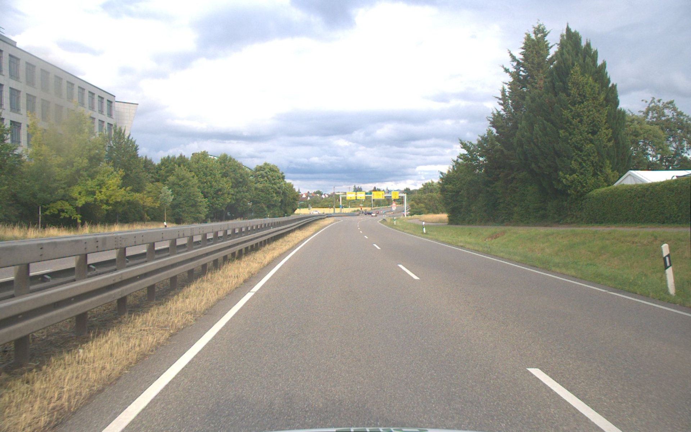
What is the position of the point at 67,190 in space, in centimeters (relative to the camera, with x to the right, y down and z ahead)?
(-2492, -183, 5098)

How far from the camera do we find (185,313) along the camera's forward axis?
8364mm

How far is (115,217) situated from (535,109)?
45.2 meters

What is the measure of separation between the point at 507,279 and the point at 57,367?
10.5m

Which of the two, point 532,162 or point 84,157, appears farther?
point 84,157

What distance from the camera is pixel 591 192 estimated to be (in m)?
35.6

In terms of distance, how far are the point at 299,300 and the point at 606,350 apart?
209 inches

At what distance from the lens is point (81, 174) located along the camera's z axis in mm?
53551

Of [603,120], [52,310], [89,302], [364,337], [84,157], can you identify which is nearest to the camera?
[52,310]

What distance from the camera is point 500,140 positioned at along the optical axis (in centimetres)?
5096

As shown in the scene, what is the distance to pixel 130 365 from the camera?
18.7 feet

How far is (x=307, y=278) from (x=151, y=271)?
592 cm

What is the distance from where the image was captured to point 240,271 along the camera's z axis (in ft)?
45.0

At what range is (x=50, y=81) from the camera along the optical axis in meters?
71.8

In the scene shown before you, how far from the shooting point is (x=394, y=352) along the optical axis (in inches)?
256

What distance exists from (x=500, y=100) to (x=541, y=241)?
24.8 m

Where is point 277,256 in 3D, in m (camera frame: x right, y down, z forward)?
(-2.52, 1.42, 19.93)

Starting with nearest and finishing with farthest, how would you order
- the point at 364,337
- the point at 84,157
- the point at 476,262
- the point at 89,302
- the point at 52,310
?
the point at 52,310, the point at 89,302, the point at 364,337, the point at 476,262, the point at 84,157

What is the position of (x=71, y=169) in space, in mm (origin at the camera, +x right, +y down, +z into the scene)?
(-24192, -3547, 50208)

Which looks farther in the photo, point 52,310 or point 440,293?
point 440,293

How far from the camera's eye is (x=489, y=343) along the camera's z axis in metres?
6.89

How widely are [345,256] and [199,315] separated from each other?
1235 centimetres

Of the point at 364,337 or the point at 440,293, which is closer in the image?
the point at 364,337
